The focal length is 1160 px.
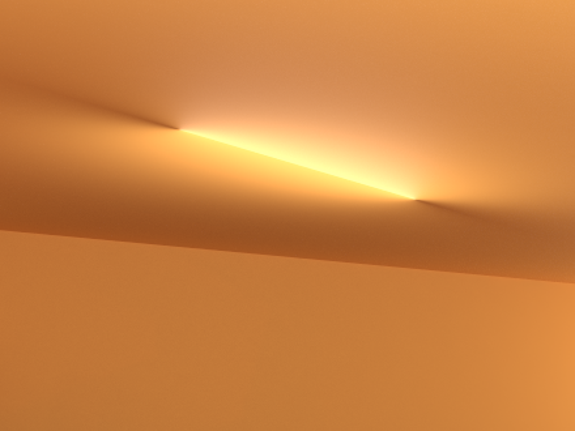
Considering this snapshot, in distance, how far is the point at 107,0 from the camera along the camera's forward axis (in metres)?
3.36

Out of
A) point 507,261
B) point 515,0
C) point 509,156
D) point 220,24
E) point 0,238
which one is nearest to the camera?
point 515,0

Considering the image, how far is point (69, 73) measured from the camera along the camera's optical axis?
4.24m

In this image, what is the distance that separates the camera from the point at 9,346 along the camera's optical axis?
943 cm

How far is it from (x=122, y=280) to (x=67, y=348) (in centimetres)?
71

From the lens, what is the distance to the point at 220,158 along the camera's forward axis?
5.62 metres

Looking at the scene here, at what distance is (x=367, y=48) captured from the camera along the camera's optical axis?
360 cm

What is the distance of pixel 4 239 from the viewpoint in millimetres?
9538

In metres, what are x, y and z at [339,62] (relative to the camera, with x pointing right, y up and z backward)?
(0.17, 0.49, -3.77)

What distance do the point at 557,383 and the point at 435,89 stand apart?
21.9 feet

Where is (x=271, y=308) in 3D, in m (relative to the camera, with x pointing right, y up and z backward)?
(-0.14, -0.79, -9.80)

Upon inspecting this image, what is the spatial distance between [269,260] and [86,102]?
5287 millimetres

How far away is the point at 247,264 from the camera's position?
9814mm

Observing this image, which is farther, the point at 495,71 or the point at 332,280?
the point at 332,280

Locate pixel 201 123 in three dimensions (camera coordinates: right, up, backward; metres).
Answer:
(-0.35, 0.37, -4.86)

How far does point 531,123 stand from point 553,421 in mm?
6275

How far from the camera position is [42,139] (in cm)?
551

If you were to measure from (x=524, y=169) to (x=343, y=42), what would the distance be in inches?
76.3

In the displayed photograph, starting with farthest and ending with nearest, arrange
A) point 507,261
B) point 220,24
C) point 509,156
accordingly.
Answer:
point 507,261 → point 509,156 → point 220,24

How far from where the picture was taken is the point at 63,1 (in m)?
3.42

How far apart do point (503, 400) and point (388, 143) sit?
5.63 m

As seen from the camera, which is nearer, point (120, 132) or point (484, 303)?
point (120, 132)

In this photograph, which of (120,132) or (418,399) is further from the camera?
(418,399)
